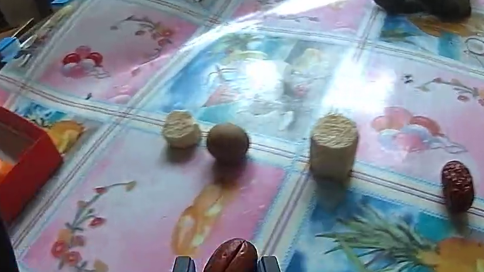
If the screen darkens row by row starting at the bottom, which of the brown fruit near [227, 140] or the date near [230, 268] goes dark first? the date
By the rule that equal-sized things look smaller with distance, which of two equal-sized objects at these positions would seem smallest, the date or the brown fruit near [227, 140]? the brown fruit
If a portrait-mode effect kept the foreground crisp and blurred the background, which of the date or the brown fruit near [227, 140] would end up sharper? the date
